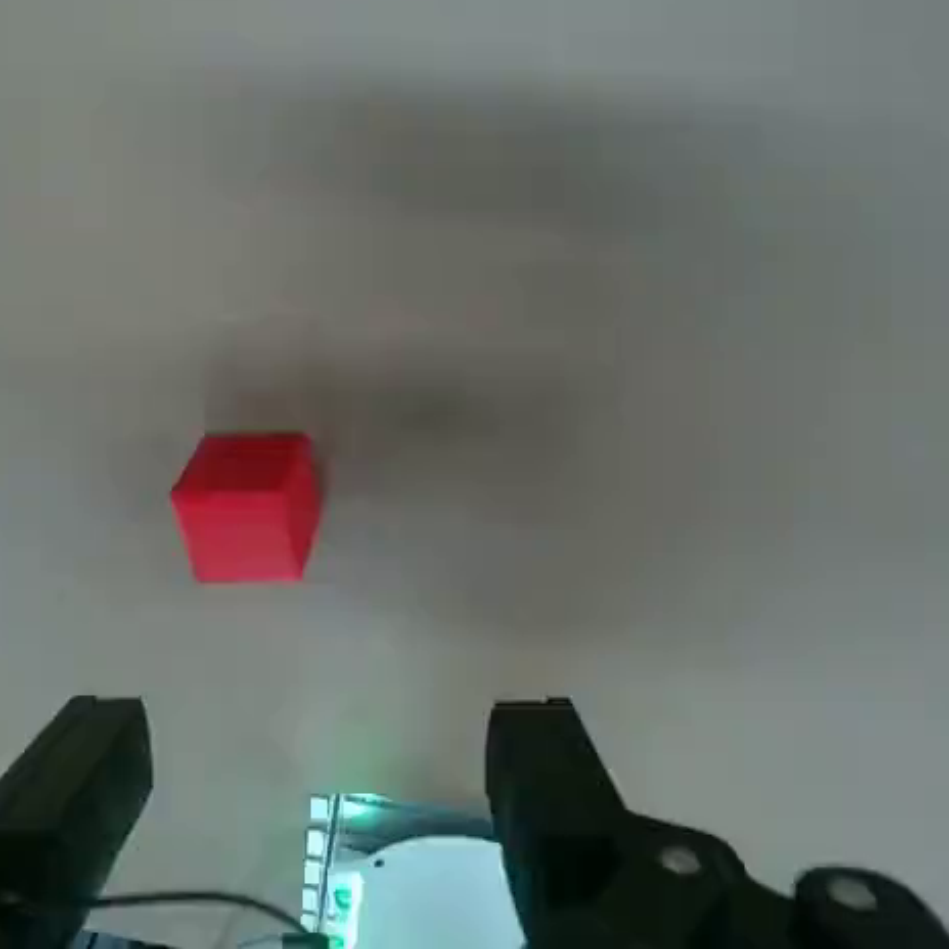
the red cube width (centimetres) = 6.4
